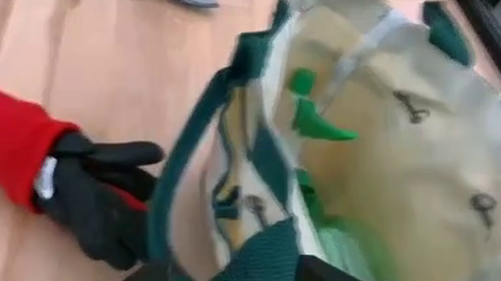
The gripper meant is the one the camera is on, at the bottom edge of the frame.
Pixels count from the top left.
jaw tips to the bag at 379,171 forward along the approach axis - 6.1 inches.
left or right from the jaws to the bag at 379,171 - Right.
